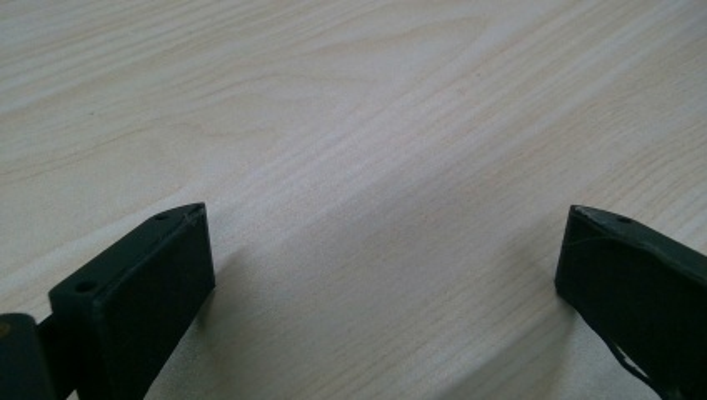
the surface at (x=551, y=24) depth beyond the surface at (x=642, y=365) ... 7.9 cm.
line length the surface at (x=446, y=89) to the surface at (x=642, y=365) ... 9.6 cm.
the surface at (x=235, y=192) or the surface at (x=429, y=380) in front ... The surface at (x=429, y=380).
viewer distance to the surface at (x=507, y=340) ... 9.2 cm.
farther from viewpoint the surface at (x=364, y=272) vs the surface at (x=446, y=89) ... The surface at (x=446, y=89).
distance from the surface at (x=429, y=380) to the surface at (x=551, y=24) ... 14.1 cm.
